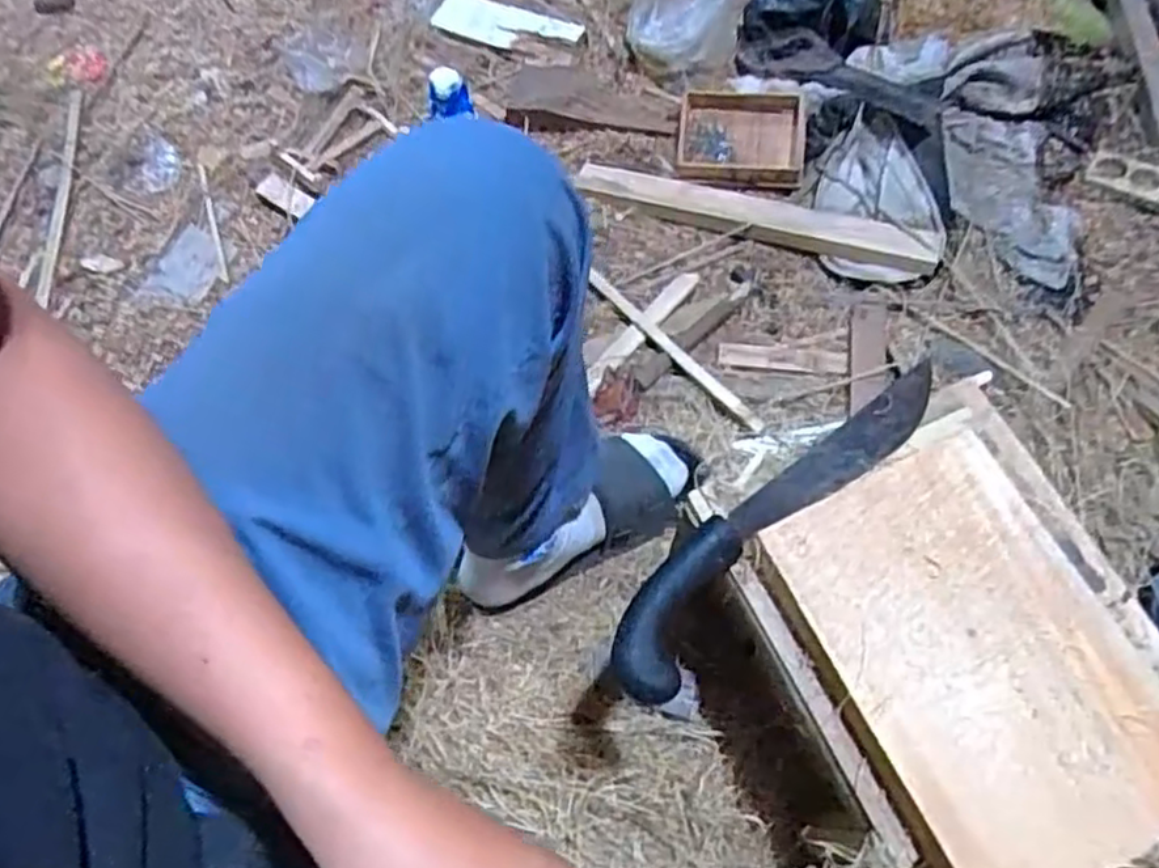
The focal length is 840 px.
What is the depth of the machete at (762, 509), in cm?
63.0
